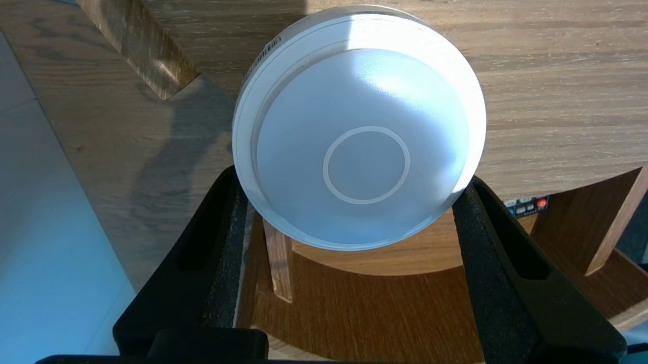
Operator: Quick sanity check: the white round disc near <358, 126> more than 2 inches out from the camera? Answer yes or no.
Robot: yes
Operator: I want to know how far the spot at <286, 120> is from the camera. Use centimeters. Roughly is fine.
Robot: 9 centimeters
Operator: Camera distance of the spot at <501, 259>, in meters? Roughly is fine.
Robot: 0.08 meters
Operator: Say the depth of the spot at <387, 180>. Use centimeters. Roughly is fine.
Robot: 10 centimeters
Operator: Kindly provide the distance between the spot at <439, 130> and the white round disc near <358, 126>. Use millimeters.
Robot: 24 millimeters
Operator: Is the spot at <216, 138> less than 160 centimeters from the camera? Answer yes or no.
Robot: yes
